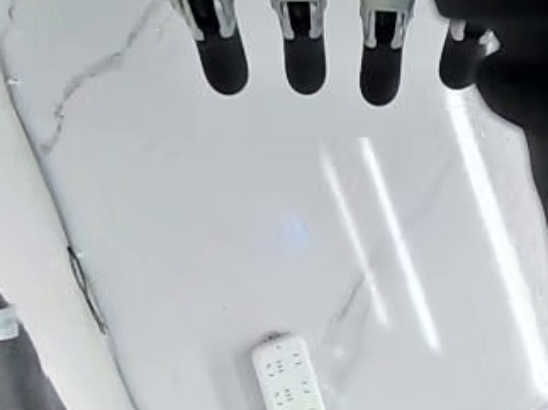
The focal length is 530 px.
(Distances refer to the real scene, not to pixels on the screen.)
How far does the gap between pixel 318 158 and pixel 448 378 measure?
0.38m

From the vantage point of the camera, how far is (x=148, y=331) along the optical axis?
0.70m

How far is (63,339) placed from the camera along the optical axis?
51.7 cm

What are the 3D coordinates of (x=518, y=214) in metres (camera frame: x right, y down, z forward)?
(0.385, 0.016, 0.785)

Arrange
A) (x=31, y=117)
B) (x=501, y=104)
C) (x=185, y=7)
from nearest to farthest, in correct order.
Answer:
(x=501, y=104) → (x=185, y=7) → (x=31, y=117)

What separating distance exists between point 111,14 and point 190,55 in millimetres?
100

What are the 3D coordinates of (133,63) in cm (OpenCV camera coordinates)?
(-16.9, -17.6, 70.5)

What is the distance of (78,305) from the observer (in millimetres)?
618

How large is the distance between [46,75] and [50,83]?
0.034 feet

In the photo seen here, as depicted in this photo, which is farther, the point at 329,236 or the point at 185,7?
the point at 329,236

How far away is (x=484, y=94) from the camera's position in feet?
0.21

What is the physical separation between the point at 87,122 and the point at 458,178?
1.660 feet

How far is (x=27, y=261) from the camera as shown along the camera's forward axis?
19.75 inches

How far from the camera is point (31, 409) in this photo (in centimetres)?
35.4

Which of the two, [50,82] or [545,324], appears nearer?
[50,82]

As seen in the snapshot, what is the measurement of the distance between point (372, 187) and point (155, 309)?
32.4 centimetres

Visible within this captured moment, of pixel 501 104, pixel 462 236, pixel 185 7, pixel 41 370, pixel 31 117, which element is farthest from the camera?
pixel 462 236

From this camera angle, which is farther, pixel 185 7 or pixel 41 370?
pixel 41 370

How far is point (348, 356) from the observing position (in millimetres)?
735

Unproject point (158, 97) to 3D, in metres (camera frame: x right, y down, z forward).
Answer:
(-0.140, -0.135, 0.708)

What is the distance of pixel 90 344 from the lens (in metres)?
0.60

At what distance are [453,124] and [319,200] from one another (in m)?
0.24

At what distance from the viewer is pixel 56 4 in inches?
27.33
